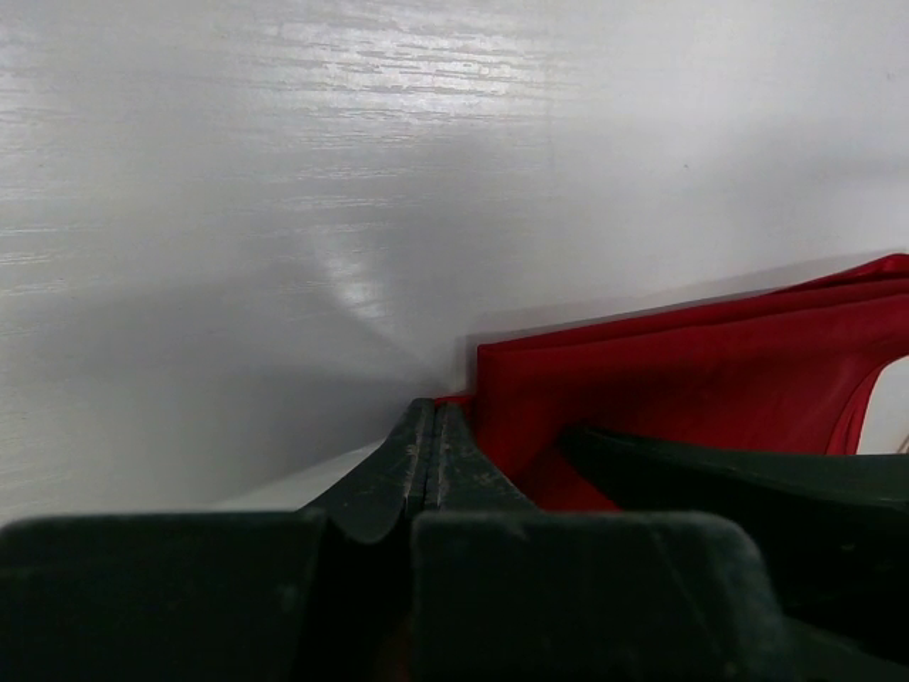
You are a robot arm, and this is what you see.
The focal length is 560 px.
the red fabric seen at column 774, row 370 lateral displacement from the fingertips (cm; count right as positive) ... 13
tool tip to the red fabric along axis (cm) ... 5
